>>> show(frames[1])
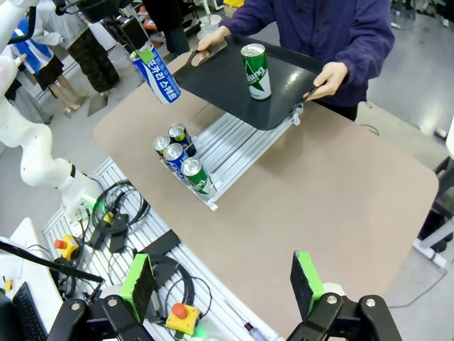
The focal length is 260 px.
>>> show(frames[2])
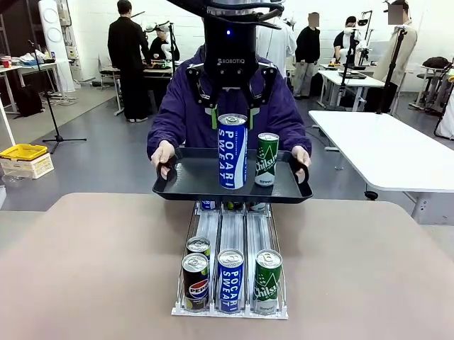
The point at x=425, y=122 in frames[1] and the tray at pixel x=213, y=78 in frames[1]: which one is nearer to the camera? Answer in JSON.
{"value": "tray at pixel x=213, y=78 in frames[1]"}

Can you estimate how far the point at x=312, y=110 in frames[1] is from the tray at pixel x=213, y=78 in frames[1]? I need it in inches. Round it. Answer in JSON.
{"value_in": 13}

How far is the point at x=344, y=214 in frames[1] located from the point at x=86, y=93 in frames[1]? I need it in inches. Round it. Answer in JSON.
{"value_in": 140}

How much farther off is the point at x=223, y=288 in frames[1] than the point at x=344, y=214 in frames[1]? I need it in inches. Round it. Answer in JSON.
{"value_in": 5}

